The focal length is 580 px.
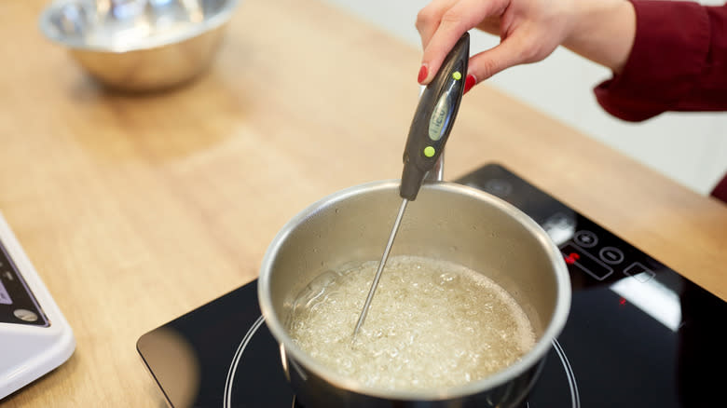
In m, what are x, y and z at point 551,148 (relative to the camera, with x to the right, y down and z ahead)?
(0.29, -0.08, 0.89)

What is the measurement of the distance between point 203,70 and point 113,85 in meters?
0.15

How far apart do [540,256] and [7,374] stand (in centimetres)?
50

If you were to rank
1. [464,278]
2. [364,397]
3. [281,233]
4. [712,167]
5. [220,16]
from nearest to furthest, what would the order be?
[364,397], [281,233], [464,278], [220,16], [712,167]

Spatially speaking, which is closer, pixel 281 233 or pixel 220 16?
pixel 281 233

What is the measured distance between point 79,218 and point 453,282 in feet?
1.70

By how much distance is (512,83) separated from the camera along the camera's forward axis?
197 centimetres

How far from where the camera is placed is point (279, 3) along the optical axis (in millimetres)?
1330

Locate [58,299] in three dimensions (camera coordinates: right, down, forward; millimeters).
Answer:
(-350, 110, 667)

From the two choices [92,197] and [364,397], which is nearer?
[364,397]

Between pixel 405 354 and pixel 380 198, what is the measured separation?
15 centimetres

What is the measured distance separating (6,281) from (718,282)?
775 millimetres

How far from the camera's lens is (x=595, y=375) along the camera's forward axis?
1.79 ft

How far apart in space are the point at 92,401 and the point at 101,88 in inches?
26.6

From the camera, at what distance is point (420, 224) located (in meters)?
0.59

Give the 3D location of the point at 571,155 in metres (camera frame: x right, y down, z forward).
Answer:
(0.31, -0.07, 0.87)

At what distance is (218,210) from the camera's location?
79 centimetres

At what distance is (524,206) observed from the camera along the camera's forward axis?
752mm

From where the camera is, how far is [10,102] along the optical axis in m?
1.03

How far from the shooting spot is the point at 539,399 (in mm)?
527

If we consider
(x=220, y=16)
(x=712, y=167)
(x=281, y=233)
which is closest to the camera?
(x=281, y=233)

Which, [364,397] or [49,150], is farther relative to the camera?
[49,150]

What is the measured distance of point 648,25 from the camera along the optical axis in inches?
30.4
